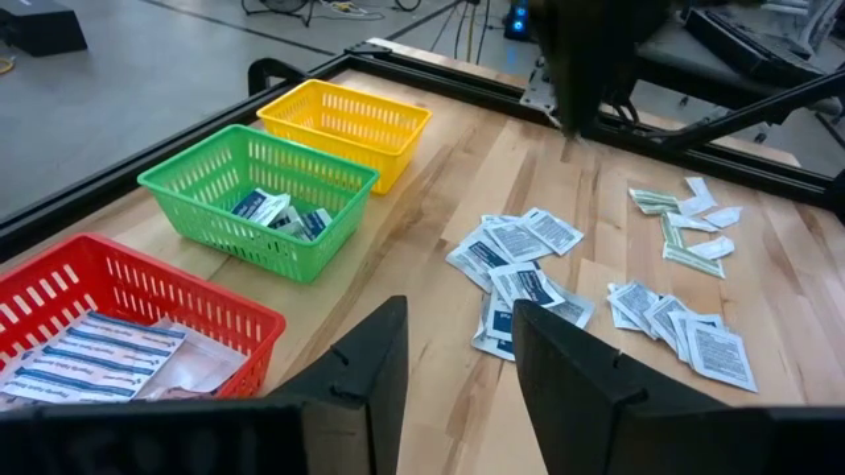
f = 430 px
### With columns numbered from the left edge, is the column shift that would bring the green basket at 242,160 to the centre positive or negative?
positive

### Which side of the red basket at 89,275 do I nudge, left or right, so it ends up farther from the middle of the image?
right

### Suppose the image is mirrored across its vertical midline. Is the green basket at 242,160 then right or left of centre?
right

